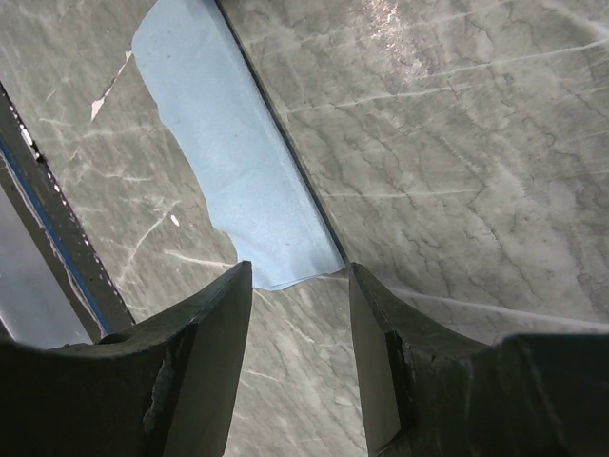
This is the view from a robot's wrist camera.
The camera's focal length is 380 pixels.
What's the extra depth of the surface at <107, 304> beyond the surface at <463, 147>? 21.9 centimeters.
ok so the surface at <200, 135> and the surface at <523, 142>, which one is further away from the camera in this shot The surface at <200, 135>.
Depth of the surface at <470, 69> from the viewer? 10.8 centimeters.
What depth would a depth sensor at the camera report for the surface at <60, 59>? 23.6 centimeters.
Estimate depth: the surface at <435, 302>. 14.2 centimeters.
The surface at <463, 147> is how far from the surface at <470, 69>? 2.2 centimeters.
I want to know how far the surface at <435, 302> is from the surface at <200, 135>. 13.1 centimeters.
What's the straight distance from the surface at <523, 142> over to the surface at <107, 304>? 34.9 centimeters.
